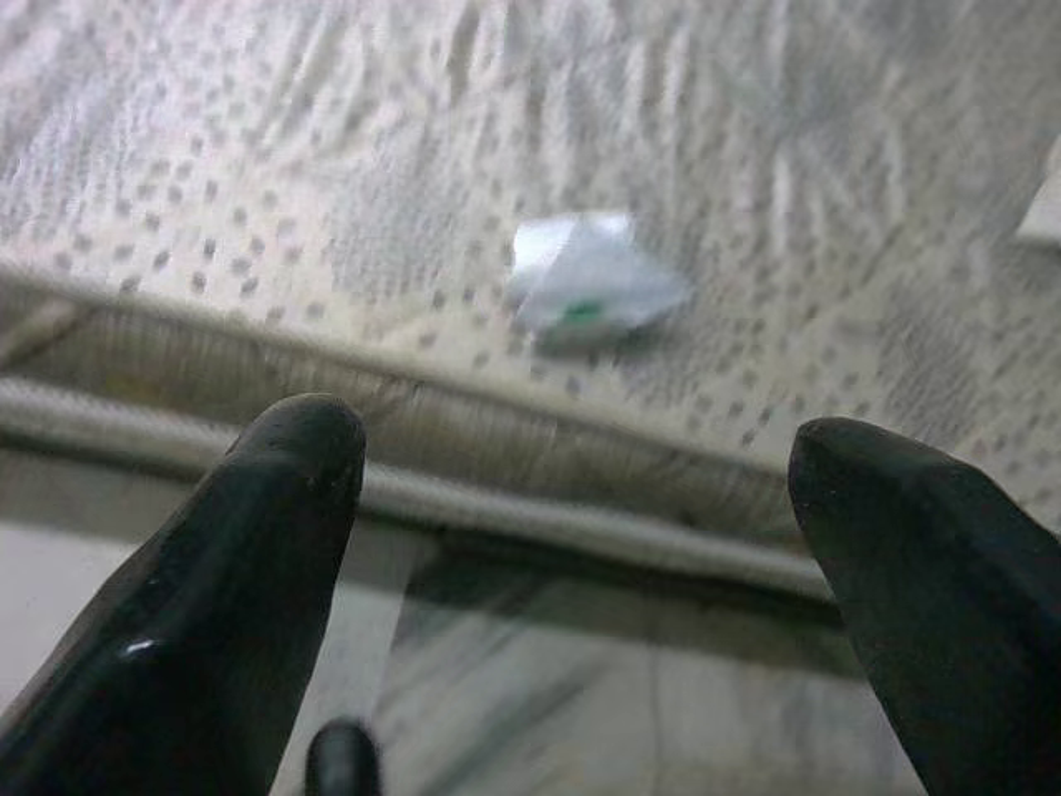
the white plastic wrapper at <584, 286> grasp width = 78 mm.
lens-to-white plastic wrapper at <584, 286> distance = 332 mm.
